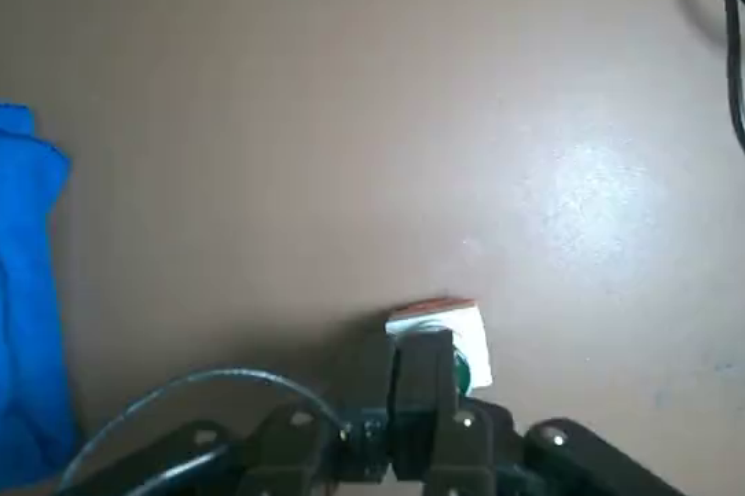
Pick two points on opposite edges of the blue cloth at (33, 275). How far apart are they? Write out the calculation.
Physical size ~ 16.4 cm
Edges: (33, 122), (33, 481)
Apparent size = 481 - 122 = 359 px
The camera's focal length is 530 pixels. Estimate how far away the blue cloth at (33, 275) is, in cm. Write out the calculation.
Depth = focal length * physical size / apparent size = 530 * 16.4 / 359 = 24.2 cm
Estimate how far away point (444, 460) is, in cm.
8.7
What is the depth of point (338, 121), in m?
0.249
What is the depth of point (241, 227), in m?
0.251
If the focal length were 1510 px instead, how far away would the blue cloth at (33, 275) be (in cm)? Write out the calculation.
Depth = focal length * physical size / apparent size = 1510 * 16.4 / 359 = 69.0 cm
